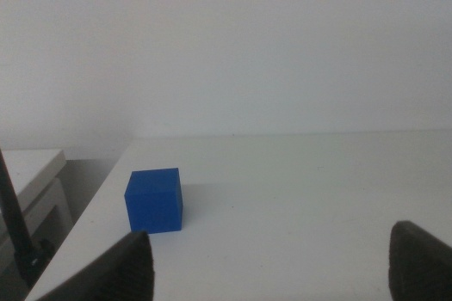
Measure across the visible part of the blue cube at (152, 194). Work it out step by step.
Physical span ≈ 6.7 cm
Endpoints: (150, 170), (156, 232)
Span in the image = √((156 − 150)² + (232 − 170)²) = 62 px
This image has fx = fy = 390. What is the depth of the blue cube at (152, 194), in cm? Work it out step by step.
Distance from the camera = focal length × physical span ÷ span in the image = 390 × 6.7 ÷ 62 = 42.1 cm
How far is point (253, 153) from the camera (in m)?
0.599
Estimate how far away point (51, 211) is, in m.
0.604
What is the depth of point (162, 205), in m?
0.404
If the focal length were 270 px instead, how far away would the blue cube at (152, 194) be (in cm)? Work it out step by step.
Distance from the camera = focal length × physical span ÷ span in the image = 270 × 6.7 ÷ 62 = 29.2 cm
